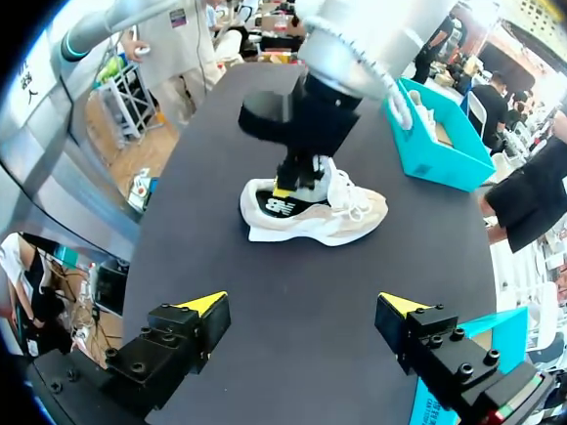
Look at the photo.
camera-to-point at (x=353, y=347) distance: 30.4 cm
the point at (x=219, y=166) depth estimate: 47.6 cm
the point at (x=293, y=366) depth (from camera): 28.9 cm
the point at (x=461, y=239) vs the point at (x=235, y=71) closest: the point at (x=461, y=239)
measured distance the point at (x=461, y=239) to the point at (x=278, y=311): 51.1 cm
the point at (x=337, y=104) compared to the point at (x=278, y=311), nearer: the point at (x=337, y=104)
